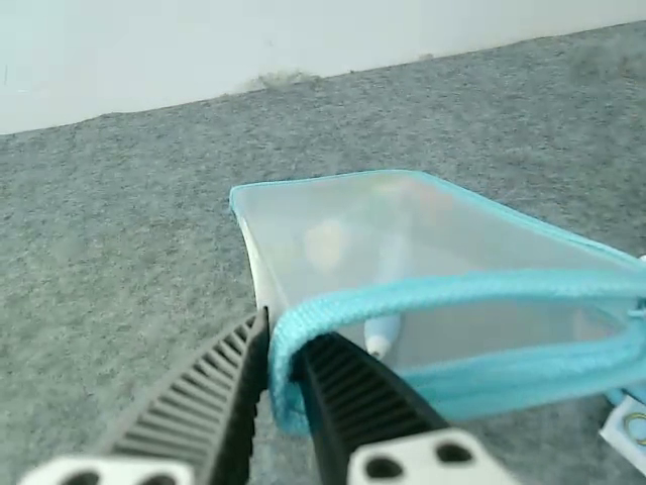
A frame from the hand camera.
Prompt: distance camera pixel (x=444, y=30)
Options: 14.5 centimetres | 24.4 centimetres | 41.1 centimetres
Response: 41.1 centimetres

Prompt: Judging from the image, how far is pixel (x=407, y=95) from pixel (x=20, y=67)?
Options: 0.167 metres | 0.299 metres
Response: 0.299 metres

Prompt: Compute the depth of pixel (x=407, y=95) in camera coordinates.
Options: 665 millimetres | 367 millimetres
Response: 367 millimetres

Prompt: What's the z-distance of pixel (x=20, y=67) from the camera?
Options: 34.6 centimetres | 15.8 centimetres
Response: 34.6 centimetres

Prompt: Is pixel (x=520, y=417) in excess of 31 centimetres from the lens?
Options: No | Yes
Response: No

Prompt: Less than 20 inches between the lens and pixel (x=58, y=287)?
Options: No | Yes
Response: Yes

